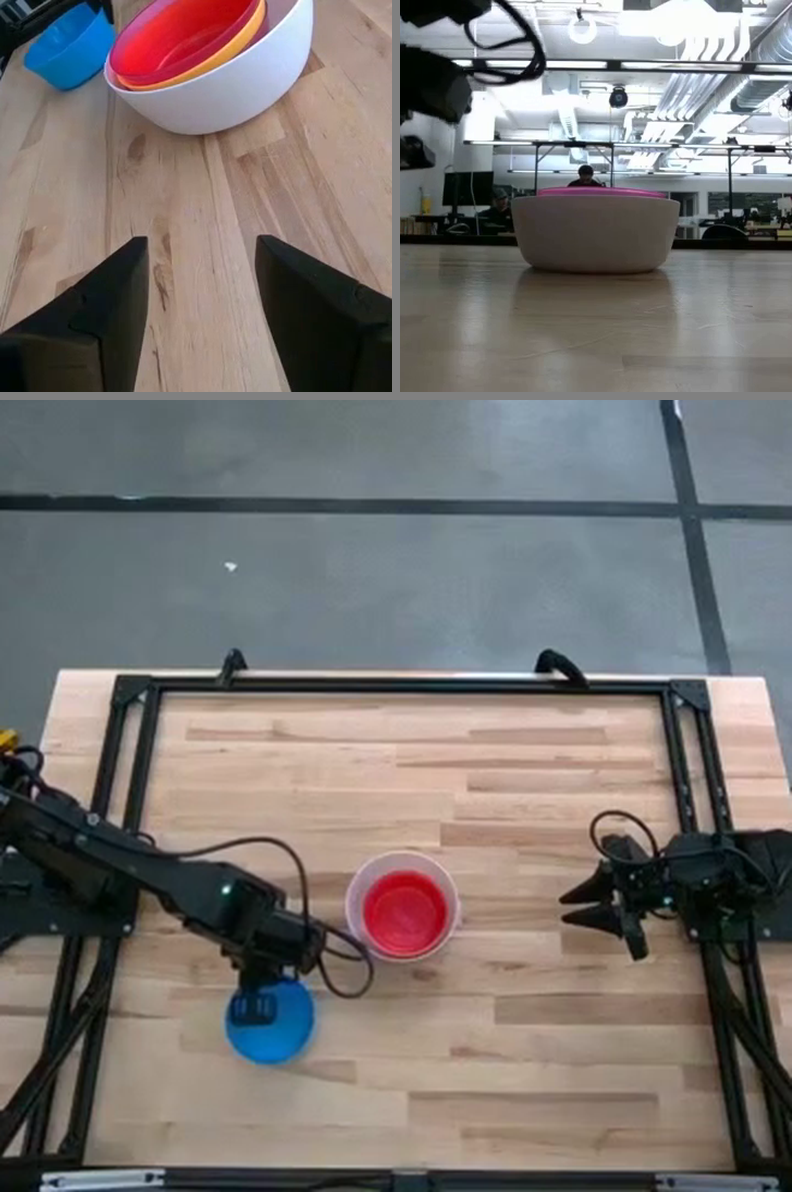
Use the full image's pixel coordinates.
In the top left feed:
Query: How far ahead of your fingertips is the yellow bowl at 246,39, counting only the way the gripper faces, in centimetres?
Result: 15.9 cm
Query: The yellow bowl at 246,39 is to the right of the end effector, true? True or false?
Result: true
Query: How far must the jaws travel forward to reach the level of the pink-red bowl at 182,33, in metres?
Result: 0.265 m
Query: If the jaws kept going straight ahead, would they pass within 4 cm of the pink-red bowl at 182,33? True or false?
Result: false
